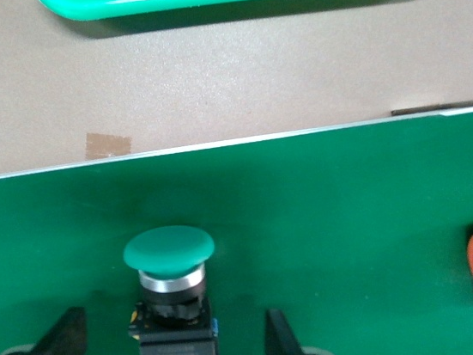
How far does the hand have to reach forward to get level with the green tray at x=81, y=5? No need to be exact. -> 3 cm.
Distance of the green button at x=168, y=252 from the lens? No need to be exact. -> 14 cm.
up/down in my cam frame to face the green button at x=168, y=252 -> Up.
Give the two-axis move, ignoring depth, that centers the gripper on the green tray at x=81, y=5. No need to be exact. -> Left by 5 cm, up by 16 cm.
